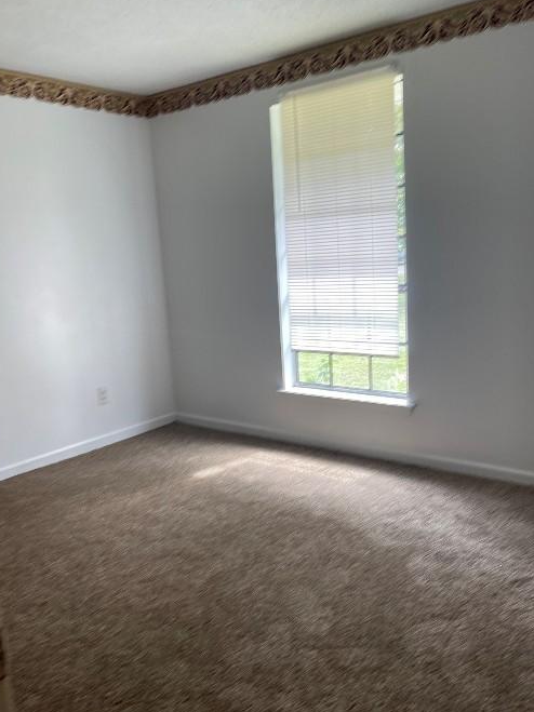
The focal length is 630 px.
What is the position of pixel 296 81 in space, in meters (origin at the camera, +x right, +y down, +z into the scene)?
(0.17, -1.58, 3.62)

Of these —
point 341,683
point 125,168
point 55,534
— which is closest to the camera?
point 341,683

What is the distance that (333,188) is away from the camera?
11.7 feet

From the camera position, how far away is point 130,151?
14.1 ft

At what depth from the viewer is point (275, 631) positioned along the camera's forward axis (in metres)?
2.11

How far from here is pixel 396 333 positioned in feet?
11.4

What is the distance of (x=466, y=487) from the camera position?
3.16 metres

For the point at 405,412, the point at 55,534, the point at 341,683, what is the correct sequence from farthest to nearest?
the point at 405,412, the point at 55,534, the point at 341,683

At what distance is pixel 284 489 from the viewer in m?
3.28

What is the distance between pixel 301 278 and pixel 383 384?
0.81m

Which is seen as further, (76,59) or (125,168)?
(125,168)

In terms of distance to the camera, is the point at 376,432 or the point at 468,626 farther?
the point at 376,432

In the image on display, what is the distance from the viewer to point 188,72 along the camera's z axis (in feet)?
12.6

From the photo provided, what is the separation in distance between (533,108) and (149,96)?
256cm

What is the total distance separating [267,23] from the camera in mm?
3032

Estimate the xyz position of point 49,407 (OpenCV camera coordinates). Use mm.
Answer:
(-1353, 322, 3938)

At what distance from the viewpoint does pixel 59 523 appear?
3.06 metres

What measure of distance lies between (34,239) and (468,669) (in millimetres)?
3212

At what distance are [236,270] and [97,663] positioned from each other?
8.64 feet

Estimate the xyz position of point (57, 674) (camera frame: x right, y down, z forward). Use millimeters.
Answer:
(-649, 990, 1969)

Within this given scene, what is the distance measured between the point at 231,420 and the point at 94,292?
1260 millimetres

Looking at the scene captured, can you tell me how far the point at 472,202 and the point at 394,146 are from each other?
528 millimetres

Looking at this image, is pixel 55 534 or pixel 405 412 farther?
pixel 405 412
